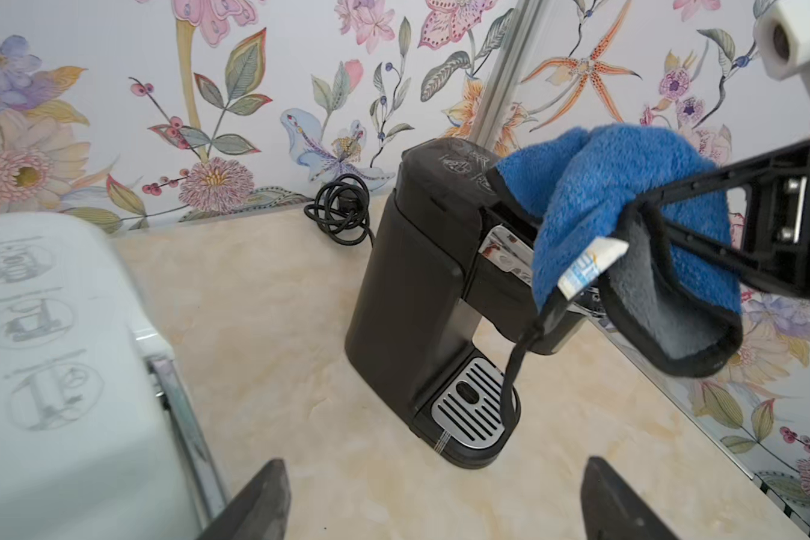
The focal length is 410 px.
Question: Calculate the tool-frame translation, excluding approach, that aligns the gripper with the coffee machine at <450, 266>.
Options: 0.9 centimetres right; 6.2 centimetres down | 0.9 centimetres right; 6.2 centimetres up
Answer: 0.9 centimetres right; 6.2 centimetres down

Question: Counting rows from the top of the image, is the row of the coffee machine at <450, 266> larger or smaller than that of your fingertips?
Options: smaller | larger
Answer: smaller

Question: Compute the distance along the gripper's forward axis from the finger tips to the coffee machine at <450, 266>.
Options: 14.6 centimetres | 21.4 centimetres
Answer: 21.4 centimetres

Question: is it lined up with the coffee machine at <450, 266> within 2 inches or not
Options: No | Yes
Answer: No

